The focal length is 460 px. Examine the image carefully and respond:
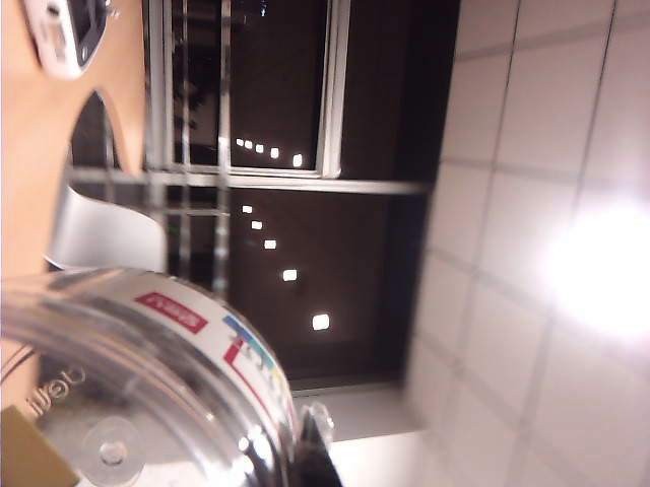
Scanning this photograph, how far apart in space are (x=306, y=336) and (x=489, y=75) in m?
2.034

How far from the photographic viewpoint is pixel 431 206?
2.952m

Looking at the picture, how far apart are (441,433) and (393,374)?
2.266ft

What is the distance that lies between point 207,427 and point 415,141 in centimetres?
319.7

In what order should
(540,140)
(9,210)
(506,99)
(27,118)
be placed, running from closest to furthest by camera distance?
(9,210) → (27,118) → (540,140) → (506,99)

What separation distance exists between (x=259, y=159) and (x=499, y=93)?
4.704 feet

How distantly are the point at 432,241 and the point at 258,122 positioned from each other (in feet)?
4.327

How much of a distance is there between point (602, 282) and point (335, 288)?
1824mm

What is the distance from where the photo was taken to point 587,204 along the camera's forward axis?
1815mm

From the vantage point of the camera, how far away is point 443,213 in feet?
9.257

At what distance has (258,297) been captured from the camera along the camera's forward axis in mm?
3121

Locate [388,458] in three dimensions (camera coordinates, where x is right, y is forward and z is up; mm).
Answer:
(358, 2889, -1347)

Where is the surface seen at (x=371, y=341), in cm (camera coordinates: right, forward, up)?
(30.0, 344.4, -74.2)

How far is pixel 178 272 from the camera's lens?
9.597 feet

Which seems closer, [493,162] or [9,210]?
[9,210]

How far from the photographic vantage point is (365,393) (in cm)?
324.8

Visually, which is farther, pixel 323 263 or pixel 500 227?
pixel 323 263

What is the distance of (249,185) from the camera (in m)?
2.871

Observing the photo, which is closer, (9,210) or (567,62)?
(9,210)

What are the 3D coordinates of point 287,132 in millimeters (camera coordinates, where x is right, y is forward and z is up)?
(-272, 2920, 694)

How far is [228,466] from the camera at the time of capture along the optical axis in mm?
84

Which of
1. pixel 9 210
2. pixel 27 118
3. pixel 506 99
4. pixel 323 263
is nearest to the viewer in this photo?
pixel 9 210

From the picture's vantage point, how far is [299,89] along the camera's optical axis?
2.881 meters
